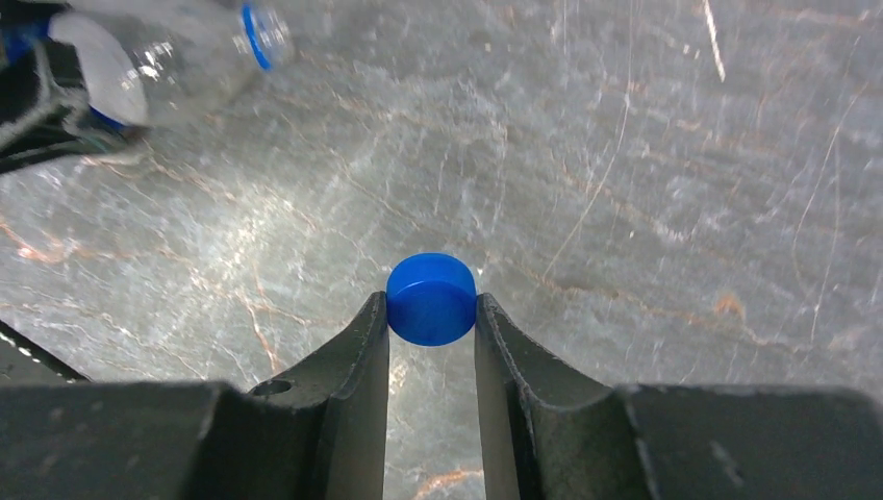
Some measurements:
- In a horizontally flipped copy of this photo, is the bottle at (173, 54) to the right or left of the blue cap at (430, 285)?
= right
- For a vector drawn from the bottle at (173, 54) to the blue cap at (430, 285) in image coordinates, does its horizontal component point left or right?
= right
- If a depth map placed the blue cap at (430, 285) at the distance where the bottle at (173, 54) really is, would the mapped distance for the blue cap at (430, 285) be too low or too high?
= too high
- Pulled directly away from the camera, would the blue cap at (430, 285) lead the way ahead of the bottle at (173, 54)?
= no
